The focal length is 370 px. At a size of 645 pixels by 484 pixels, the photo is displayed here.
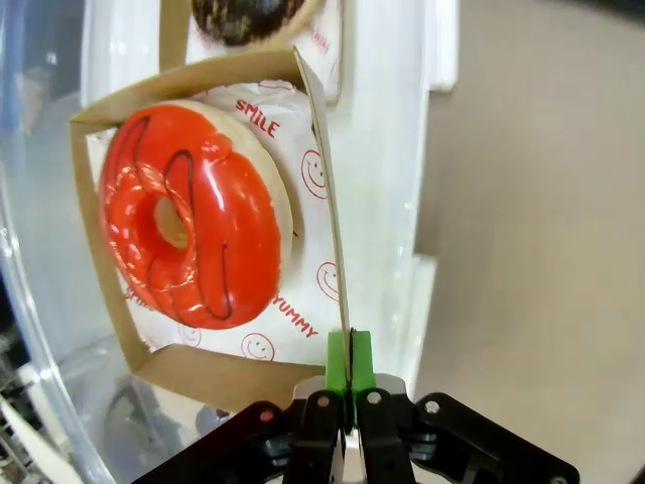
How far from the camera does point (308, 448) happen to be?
79 millimetres

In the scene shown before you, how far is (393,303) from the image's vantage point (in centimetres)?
25.2

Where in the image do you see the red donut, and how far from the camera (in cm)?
(191, 214), 11.3 cm

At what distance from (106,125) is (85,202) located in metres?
0.038

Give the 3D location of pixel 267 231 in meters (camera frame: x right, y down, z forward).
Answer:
(-0.018, -0.005, 0.116)

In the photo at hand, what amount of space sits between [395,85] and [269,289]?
15.1 cm

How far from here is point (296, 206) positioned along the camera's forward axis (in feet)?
0.438

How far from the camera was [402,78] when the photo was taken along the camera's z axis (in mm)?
200

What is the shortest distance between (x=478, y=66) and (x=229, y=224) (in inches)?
7.04

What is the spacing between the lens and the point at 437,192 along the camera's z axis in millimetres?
224

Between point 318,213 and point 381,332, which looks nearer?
point 318,213

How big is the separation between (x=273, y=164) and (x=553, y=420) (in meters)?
0.309

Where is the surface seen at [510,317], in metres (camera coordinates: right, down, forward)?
(0.134, 0.050, 0.234)

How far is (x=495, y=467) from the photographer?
0.071m

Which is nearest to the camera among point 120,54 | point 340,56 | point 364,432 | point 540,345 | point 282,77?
point 364,432

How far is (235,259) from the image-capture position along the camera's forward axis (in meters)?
0.115

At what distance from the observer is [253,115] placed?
0.123 metres

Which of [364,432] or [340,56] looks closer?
[364,432]
